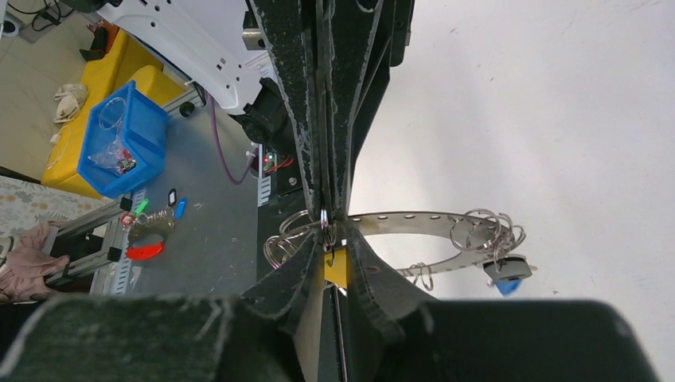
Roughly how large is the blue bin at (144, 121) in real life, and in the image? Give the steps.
Physical size: about 24.8 cm
Edge pixels: (79, 174), (166, 112)
Apparent size = sqrt((166 - 79)^2 + (174 - 112)^2) = 107 px
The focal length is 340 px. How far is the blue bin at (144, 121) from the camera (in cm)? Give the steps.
Distance from the camera = focal length * physical size / apparent size = 340 * 24.8 / 107 = 78.8 cm
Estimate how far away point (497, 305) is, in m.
0.03
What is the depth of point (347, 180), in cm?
13.6
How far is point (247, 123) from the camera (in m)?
0.54
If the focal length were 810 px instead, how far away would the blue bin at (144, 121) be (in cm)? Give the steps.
Distance from the camera = focal length * physical size / apparent size = 810 * 24.8 / 107 = 187.7 cm
